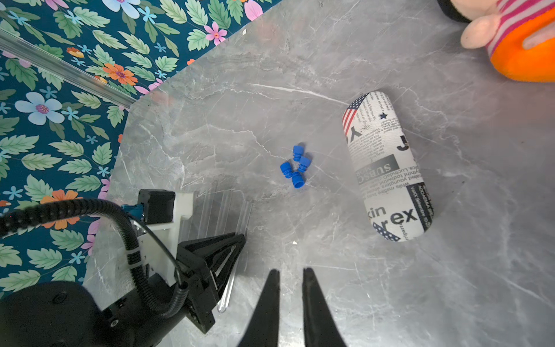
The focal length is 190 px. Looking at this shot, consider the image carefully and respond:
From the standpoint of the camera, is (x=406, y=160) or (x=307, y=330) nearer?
(x=307, y=330)

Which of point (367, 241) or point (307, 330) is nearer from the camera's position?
point (307, 330)

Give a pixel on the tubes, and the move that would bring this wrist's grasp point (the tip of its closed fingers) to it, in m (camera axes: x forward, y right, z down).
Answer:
(221, 210), offset (0.248, -0.114, 0.017)

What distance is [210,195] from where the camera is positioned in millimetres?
370

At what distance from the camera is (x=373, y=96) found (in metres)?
0.23

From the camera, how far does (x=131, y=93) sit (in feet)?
2.34

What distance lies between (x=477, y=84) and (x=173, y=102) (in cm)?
63.9

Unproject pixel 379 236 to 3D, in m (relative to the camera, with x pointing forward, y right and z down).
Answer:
(0.214, 0.104, 0.070)

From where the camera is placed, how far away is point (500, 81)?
0.651 ft

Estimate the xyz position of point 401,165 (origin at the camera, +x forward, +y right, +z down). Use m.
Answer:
(0.187, 0.111, -0.003)

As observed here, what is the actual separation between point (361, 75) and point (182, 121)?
436 mm

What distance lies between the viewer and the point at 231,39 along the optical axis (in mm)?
493

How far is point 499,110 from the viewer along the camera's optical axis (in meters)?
0.19

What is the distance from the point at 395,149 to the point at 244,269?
0.25 m

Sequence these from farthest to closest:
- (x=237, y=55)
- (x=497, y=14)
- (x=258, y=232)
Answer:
(x=237, y=55)
(x=258, y=232)
(x=497, y=14)

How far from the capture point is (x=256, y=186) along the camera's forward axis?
0.32m

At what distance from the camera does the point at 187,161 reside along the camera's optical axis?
1.444 ft

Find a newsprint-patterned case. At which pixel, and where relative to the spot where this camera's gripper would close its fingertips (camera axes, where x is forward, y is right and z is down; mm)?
(388, 165), offset (98, 101, -54)

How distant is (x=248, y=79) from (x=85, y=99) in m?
0.65
